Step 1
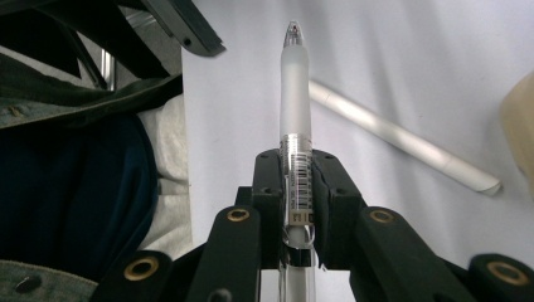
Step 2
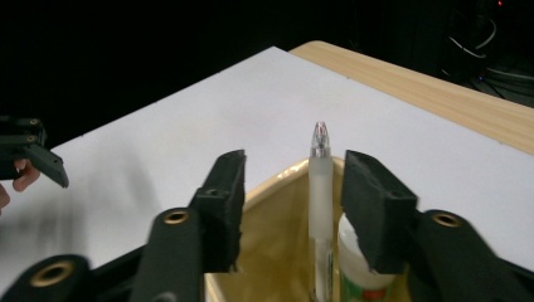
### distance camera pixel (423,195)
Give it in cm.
22.9cm.

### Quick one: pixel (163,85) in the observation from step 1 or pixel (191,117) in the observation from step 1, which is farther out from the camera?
Pixel (163,85) in the observation from step 1.

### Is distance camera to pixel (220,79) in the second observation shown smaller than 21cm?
No.

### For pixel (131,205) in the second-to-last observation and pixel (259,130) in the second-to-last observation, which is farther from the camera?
Pixel (131,205) in the second-to-last observation.

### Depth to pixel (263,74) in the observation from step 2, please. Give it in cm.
46.4cm.

